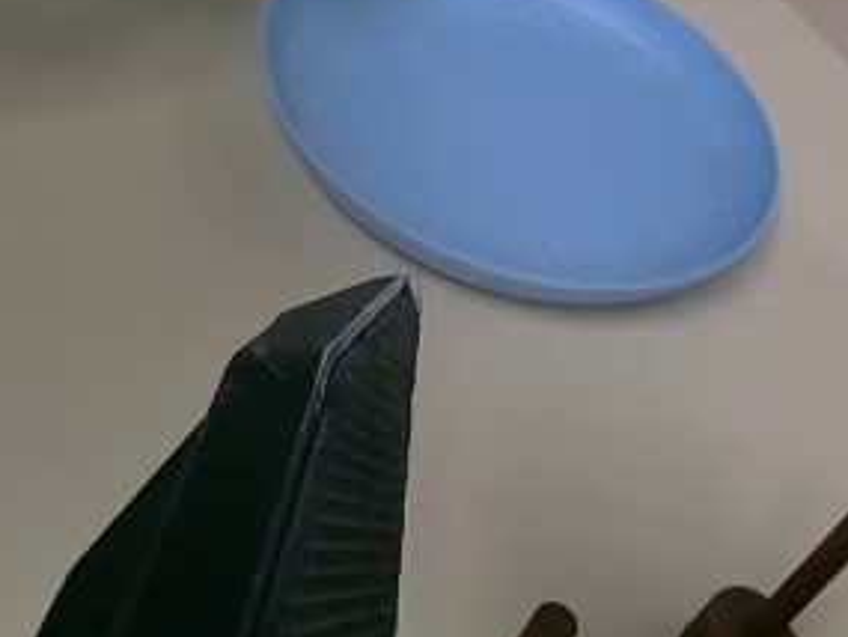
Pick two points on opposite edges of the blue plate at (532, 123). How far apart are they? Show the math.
Actual size ≈ 20.2 cm
Endpoints: (263, 23), (773, 214)
Size in the image = √((773 − 263)² + (214 − 23)²) = 545 px
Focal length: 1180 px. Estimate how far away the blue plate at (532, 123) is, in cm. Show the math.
Distance from the camera = focal length × actual size / size in the image = 1180 × 20.2 / 545 = 43.7 cm
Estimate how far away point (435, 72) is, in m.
0.456
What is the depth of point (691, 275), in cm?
40.3
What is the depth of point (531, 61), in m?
0.483
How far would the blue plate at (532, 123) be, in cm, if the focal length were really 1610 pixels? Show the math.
Distance from the camera = focal length × actual size / size in the image = 1610 × 20.2 / 545 = 59.7 cm
